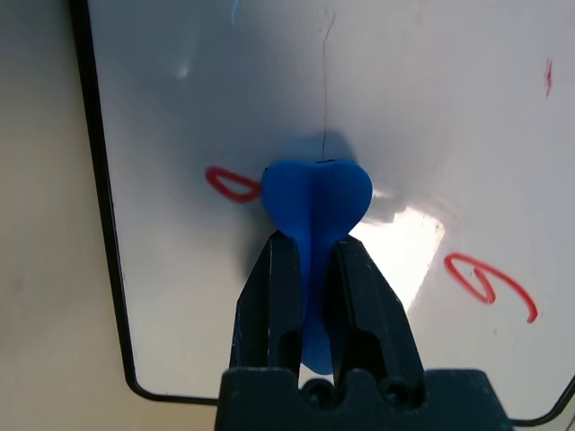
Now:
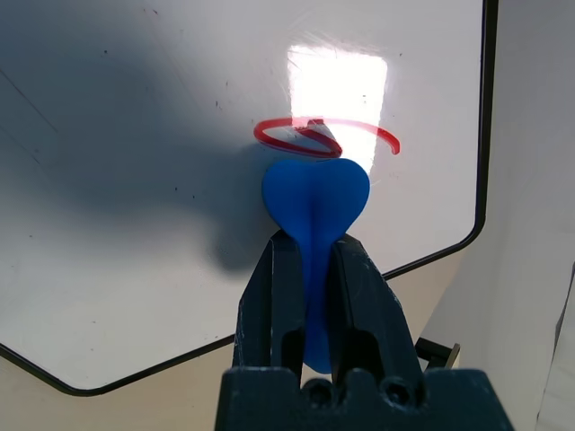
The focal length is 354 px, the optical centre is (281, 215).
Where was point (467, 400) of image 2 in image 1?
on the gripper
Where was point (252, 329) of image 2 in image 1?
on the gripper
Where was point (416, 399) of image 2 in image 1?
on the gripper
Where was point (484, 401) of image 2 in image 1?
on the gripper
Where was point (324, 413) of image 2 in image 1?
on the gripper
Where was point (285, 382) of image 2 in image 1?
on the gripper
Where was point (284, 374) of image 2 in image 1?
on the gripper
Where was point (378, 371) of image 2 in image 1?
on the gripper
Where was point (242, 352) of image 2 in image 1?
on the gripper
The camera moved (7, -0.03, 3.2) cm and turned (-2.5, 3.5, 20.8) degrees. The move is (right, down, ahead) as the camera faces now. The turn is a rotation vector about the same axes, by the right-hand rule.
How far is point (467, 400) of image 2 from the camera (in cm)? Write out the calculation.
Match in image 1: it moves with the camera, so can't triangulate
Estimated depth: about 5.9 cm
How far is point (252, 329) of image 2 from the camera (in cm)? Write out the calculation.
Match in image 1: it moves with the camera, so can't triangulate
Estimated depth: about 7.9 cm
